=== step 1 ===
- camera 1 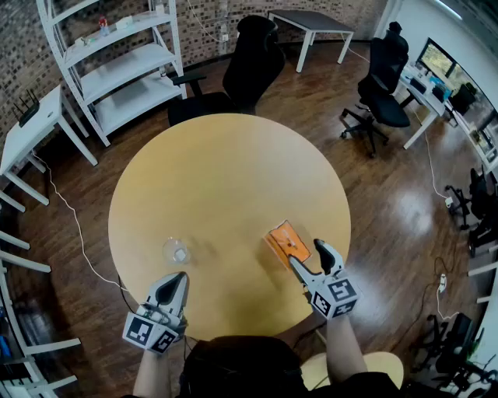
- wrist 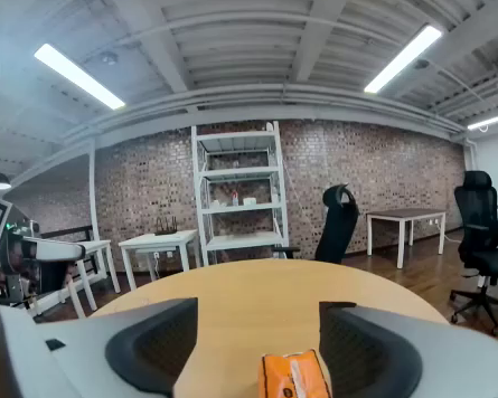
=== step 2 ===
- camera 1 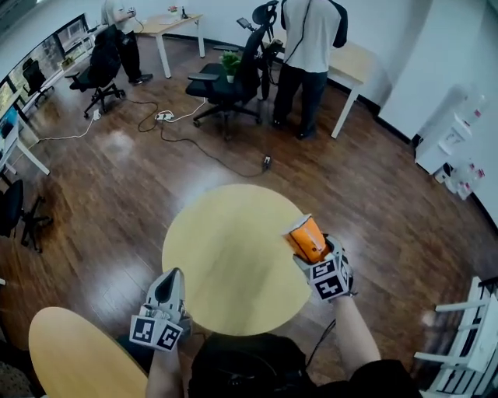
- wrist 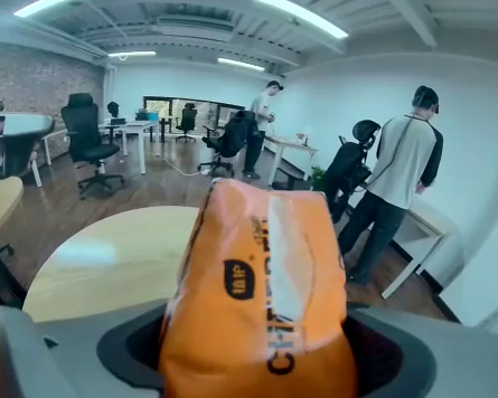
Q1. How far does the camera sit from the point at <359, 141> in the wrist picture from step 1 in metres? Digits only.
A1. 2.58

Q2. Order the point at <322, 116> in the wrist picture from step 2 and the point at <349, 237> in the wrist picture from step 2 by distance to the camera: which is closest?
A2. point at <349, 237> in the wrist picture from step 2

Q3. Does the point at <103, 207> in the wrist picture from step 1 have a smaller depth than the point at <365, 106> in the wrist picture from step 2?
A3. No

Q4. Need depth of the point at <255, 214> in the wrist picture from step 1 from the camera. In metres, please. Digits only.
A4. 2.48

